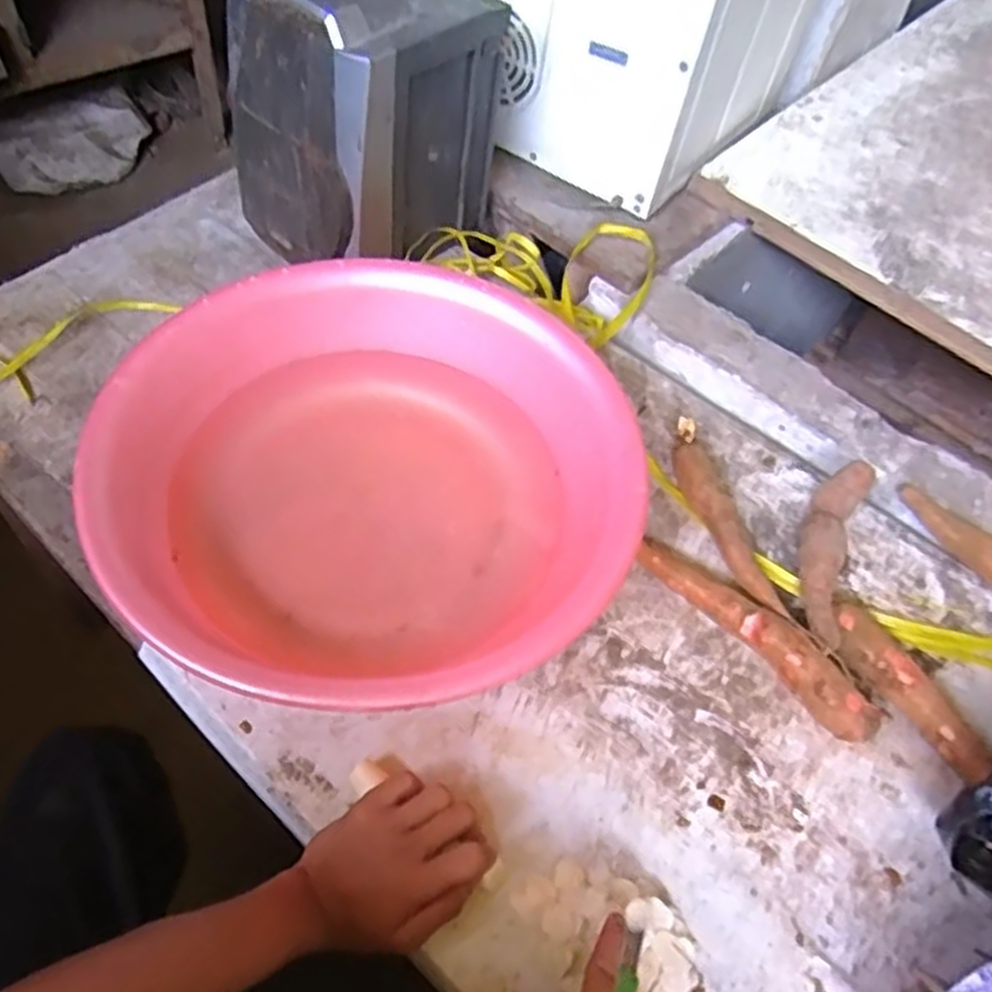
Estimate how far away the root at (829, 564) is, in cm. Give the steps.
Endpoints: (858, 460), (821, 642)
Physical size ~ 15.6 cm
Size in the image = sqrt((858 - 821)**2 + (642 - 460)**2) = 186 px
Focal length ~ 780 px
Distance = focal length * physical size / size in the image = 780 * 15.6 / 186 = 65.4 cm
